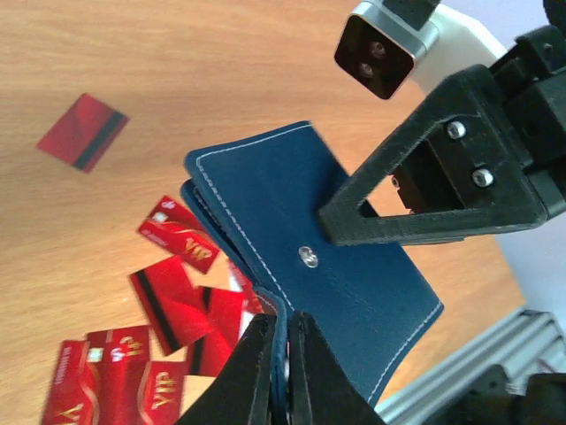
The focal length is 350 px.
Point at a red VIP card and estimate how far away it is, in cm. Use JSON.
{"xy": [83, 133], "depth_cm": 36.1}
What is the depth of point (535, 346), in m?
0.589
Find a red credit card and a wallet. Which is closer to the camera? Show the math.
Red credit card: at (164, 376), depth: about 31.5 cm
Wallet: at (256, 190), depth: about 12.9 cm
Comparison: 12.9 < 31.5
Closer to the camera: wallet
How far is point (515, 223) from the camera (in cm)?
12.7
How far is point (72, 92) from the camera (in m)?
0.372
